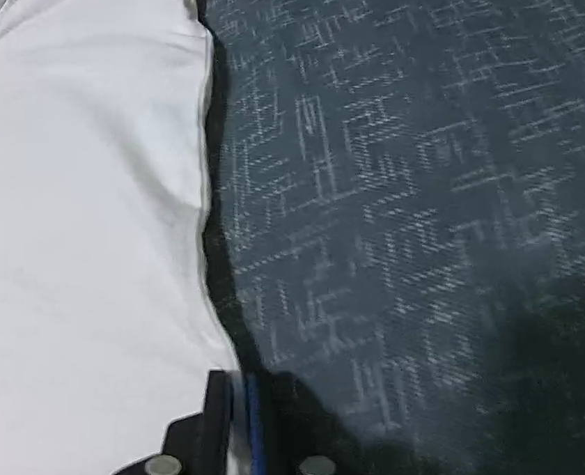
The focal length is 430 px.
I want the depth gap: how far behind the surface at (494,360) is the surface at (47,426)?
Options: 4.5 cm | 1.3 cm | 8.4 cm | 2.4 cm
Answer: 4.5 cm
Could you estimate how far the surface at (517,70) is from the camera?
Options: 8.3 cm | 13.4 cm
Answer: 13.4 cm
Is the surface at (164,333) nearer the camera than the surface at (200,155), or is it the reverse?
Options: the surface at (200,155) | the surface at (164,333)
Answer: the surface at (164,333)
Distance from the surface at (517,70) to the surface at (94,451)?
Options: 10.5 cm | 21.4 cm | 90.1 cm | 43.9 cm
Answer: 21.4 cm
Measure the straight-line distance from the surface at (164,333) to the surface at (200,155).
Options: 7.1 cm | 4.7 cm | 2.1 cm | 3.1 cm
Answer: 7.1 cm
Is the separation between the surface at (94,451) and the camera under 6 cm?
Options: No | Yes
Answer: No
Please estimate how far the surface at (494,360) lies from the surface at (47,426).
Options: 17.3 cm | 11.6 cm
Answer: 17.3 cm
